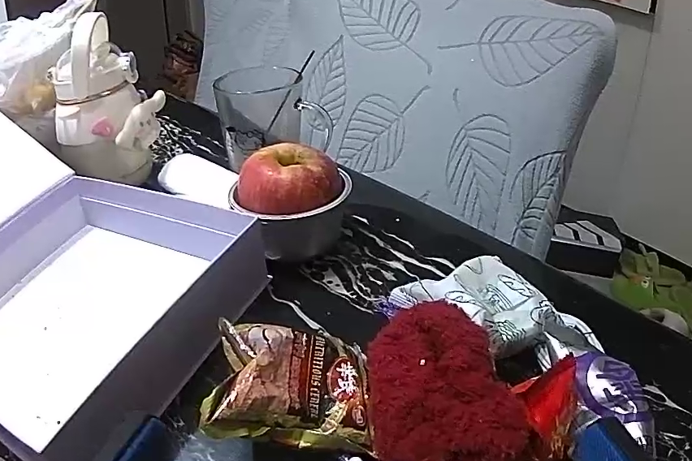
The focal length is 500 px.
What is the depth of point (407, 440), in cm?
20.1
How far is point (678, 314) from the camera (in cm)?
128.5
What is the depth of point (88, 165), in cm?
43.7
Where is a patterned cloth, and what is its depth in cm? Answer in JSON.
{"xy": [500, 299], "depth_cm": 31.0}
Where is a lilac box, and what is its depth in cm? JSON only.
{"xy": [62, 299], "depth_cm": 35.6}
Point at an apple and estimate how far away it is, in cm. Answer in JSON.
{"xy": [283, 178], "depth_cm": 35.1}
